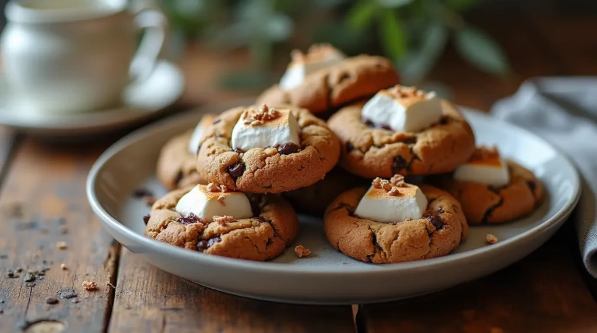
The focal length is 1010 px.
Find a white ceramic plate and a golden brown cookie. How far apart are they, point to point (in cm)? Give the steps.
White ceramic plate: at (323, 258), depth ≈ 49.1 cm
Golden brown cookie: at (224, 233), depth ≈ 47.5 cm
Difference across the image ≈ 4.9 cm
Depth difference = 49.1 − 47.5 = 1.6 cm
Distance = √(difference across the image² + depth difference²) = √(4.9² + 1.6²) = 5.2 cm
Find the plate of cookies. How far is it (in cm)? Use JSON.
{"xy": [333, 187], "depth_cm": 53.7}
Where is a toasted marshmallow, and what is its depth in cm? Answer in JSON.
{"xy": [403, 109], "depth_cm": 52.3}
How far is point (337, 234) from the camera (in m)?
0.49
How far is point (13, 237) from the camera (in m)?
0.54
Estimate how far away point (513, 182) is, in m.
0.54
